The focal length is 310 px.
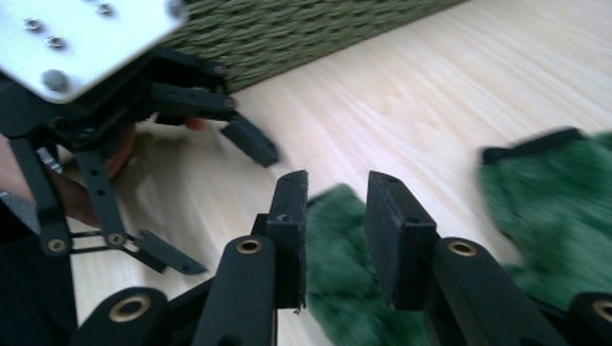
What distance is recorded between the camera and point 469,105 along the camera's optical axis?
237 millimetres

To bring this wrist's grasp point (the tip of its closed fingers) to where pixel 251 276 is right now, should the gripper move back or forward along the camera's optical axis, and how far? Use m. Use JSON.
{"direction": "back", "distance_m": 0.053}

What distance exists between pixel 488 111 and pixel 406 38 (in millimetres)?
107

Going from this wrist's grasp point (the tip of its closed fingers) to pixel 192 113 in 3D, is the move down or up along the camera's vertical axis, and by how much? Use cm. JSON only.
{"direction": "up", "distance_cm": 4.3}

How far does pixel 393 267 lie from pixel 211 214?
0.156m

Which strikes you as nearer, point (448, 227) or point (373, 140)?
point (448, 227)

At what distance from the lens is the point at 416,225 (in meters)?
0.072

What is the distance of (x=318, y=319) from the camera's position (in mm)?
147

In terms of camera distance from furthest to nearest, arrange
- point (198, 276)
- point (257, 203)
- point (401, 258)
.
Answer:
point (257, 203) > point (198, 276) > point (401, 258)

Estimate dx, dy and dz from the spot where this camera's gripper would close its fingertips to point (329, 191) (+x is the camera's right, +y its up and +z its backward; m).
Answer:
(0.005, -0.004, -0.064)

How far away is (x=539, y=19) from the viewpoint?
287mm

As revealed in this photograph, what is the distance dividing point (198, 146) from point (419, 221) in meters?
0.204

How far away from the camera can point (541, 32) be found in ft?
0.910

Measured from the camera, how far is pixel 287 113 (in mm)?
251

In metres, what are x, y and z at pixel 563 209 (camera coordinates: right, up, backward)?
(0.125, -0.018, -0.150)

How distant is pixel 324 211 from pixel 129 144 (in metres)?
0.137

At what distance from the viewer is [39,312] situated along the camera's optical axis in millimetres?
250

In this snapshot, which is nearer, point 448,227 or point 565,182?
point 565,182

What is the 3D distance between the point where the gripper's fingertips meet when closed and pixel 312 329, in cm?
9.1

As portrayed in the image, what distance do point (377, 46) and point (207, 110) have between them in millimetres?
176

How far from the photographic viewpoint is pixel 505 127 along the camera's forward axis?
0.223 m

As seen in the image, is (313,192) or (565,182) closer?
(565,182)

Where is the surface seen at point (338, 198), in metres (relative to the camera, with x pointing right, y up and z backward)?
(0.018, -0.014, -0.171)

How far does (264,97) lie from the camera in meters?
0.264

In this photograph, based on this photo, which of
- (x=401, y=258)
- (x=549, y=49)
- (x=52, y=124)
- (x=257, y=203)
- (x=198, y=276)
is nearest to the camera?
(x=401, y=258)

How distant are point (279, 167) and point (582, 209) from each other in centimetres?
16.9

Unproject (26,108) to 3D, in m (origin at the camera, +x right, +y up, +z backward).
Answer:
(-0.124, 0.028, -0.138)
